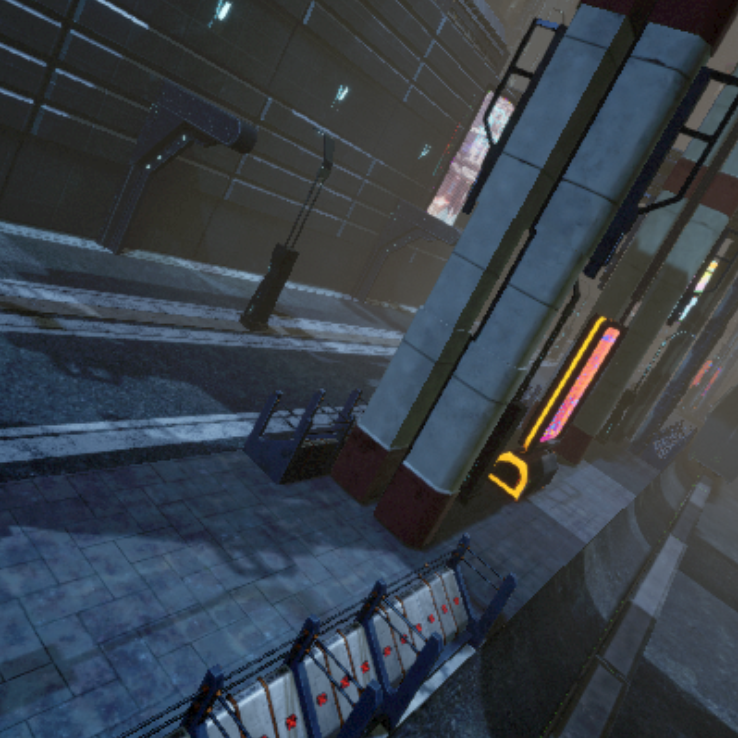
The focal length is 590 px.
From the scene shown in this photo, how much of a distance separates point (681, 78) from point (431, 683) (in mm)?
8941

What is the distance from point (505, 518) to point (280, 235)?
13894 mm

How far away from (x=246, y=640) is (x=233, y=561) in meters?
1.26

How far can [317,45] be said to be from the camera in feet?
61.3

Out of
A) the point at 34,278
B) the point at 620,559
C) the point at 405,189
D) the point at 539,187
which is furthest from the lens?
the point at 405,189

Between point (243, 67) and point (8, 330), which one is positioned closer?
point (8, 330)

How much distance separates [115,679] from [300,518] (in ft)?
12.9

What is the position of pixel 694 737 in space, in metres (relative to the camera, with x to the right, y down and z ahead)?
(6.15, 6.86, 11.27)

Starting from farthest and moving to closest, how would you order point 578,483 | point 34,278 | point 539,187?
1. point 578,483
2. point 34,278
3. point 539,187

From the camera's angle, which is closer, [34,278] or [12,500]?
[12,500]

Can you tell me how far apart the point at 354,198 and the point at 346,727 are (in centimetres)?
2109

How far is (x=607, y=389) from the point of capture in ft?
60.9

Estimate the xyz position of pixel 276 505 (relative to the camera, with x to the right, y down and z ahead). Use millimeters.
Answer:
(-1429, 2126, 9769)

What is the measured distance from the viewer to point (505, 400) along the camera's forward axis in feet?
31.6

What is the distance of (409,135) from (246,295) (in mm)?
10539

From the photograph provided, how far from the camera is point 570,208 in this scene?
8712 millimetres

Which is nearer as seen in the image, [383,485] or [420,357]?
[420,357]

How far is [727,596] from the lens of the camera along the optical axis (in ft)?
60.7

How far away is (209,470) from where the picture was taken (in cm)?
980

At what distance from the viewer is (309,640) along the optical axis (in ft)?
19.6

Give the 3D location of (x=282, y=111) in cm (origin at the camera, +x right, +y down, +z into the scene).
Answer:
(-280, -846, 1897)

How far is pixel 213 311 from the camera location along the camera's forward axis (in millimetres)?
16556

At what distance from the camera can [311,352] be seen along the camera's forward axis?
1735 cm
